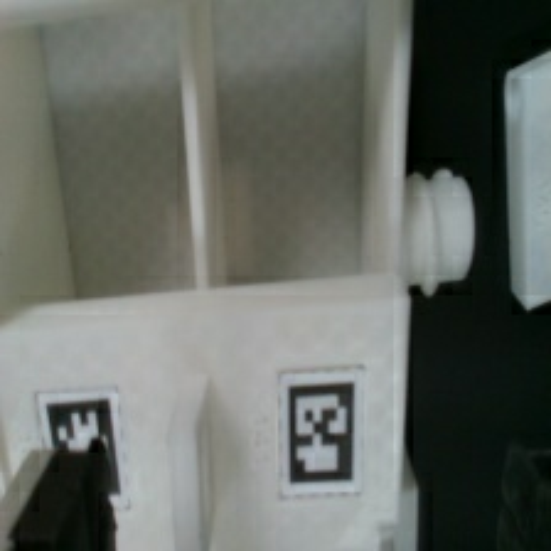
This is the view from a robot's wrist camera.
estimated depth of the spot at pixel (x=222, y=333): 116mm
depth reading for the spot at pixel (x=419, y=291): 173mm
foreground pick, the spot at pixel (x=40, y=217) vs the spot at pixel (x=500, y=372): the spot at pixel (x=40, y=217)
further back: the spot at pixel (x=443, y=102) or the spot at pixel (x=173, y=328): the spot at pixel (x=443, y=102)
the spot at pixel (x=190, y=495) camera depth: 106mm
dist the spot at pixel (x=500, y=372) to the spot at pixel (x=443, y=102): 78mm
